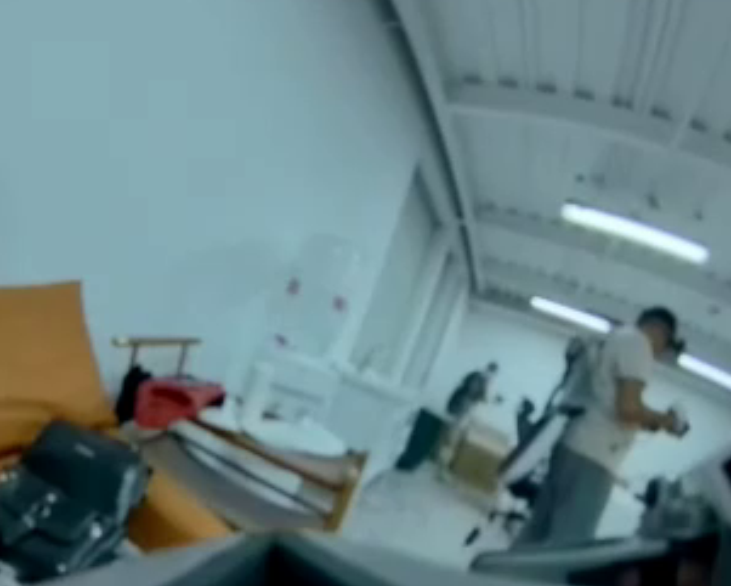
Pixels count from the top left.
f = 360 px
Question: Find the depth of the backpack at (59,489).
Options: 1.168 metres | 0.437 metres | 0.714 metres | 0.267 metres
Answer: 0.437 metres

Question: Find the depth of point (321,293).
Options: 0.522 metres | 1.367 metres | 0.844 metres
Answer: 1.367 metres

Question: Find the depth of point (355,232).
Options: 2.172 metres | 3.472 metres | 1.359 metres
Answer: 2.172 metres

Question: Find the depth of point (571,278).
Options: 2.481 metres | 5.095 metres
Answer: 5.095 metres

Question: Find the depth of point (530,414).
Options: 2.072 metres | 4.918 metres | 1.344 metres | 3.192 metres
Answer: 3.192 metres

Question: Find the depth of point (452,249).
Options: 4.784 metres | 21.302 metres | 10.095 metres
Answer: 4.784 metres

